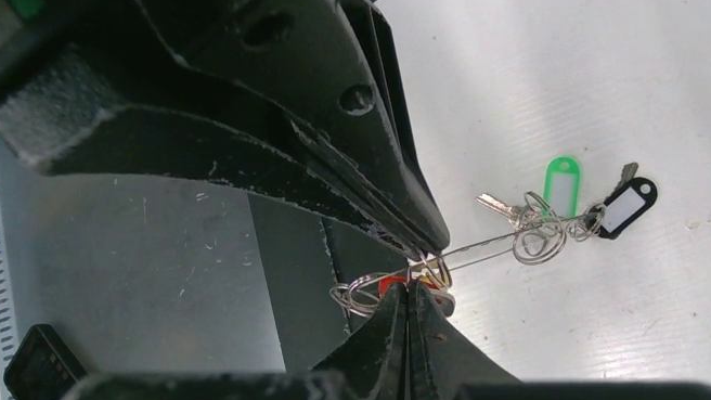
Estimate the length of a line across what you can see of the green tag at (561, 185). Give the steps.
Actual span ≈ 4.0 cm
Opposite edges: (558, 214), (565, 156)
Span in pixels = √((565 - 558)² + (214 - 156)²) = 58 px
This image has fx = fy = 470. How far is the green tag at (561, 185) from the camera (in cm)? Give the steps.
Distance = focal length · actual span / span in pixels = 470 · 4.0 / 58 = 32.4 cm
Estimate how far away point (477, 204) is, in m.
0.339
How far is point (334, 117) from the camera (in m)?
0.101
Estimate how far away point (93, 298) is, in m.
0.472
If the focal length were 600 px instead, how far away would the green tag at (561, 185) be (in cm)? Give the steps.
Distance = focal length · actual span / span in pixels = 600 · 4.0 / 58 = 41.4 cm
